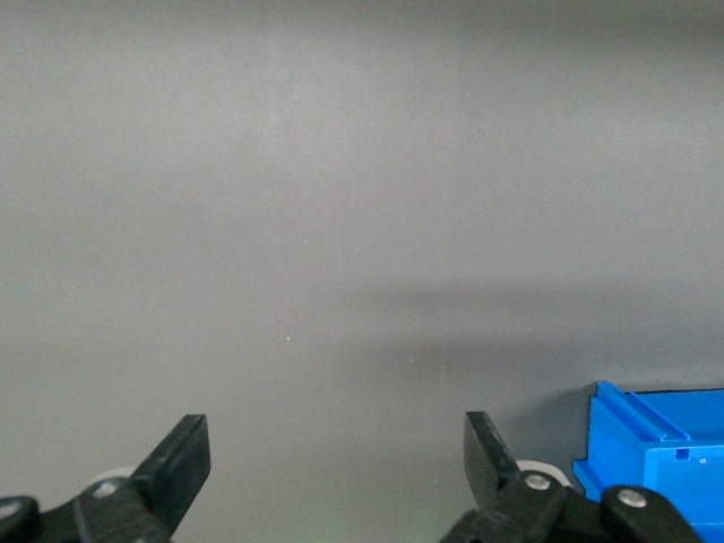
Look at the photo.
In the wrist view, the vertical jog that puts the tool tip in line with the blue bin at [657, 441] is 13.6 centimeters down.
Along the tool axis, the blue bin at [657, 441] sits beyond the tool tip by 28.0 centimeters.
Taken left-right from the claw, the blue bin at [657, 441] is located 31.5 centimeters to the right.
